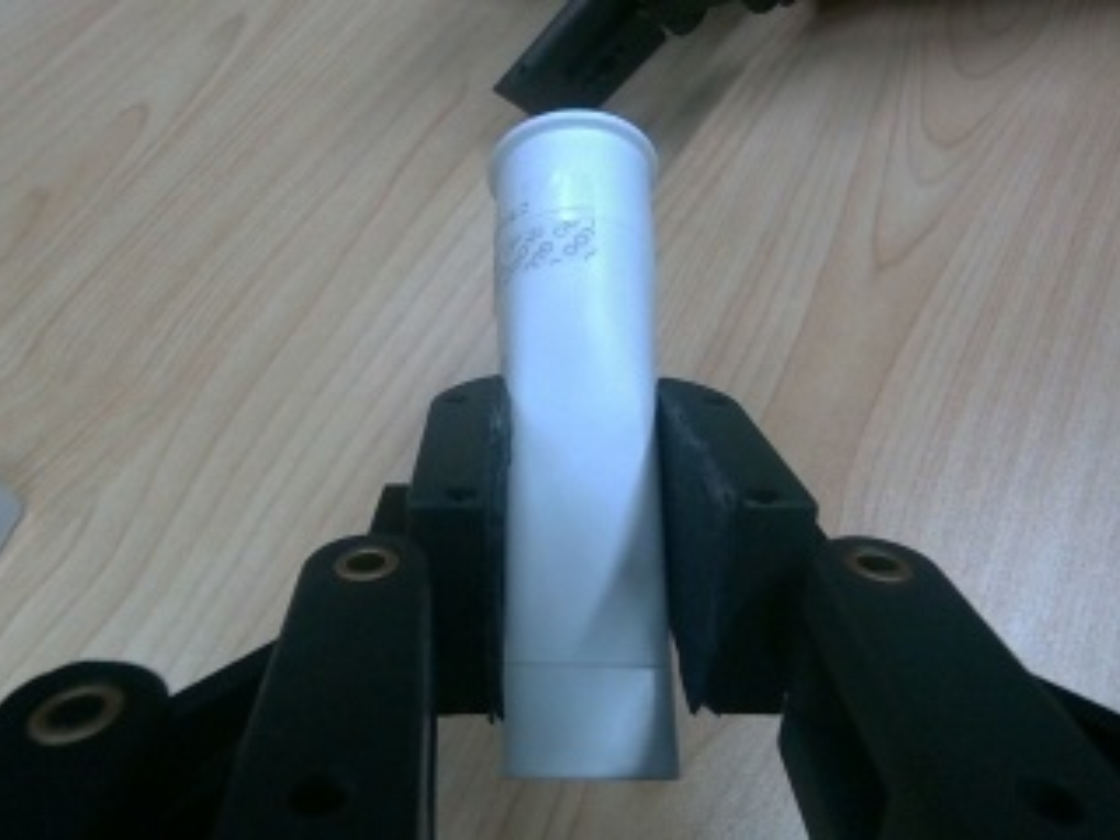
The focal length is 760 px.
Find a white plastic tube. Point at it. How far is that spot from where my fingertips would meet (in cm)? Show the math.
Where the fingertips would meet: pixel (576, 464), depth ~ 11.2 cm
White plastic tube: pixel (586, 687), depth ~ 8.5 cm
Ahead = object depth - fingertip depth = 8.5 - 11.2 = -2.7 cm
Right of the fingertips ~ -0.1 cm
Down from the fingertips ~ 2.4 cm
Straight-line distance = sqrt(ahead**2 + right**2 + down**2) = sqrt((-2.7)**2 + (-0.1)**2 + 2.4**2) = 3.6 cm
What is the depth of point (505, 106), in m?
0.22
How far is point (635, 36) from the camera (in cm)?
18.0
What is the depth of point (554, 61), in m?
0.18
